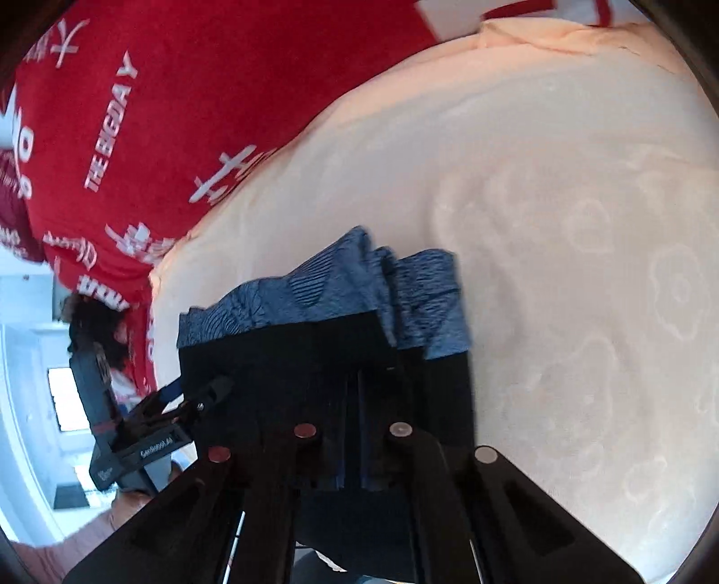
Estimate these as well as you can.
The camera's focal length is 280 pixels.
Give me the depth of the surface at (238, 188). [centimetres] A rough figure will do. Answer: Around 34cm.
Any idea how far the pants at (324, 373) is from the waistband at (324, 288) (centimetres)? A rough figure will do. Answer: Around 5cm.
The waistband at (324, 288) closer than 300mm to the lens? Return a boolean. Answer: True
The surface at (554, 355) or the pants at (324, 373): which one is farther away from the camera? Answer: The pants at (324, 373).
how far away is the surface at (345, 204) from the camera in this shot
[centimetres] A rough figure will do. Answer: Around 21cm.
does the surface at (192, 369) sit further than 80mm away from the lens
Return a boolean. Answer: True
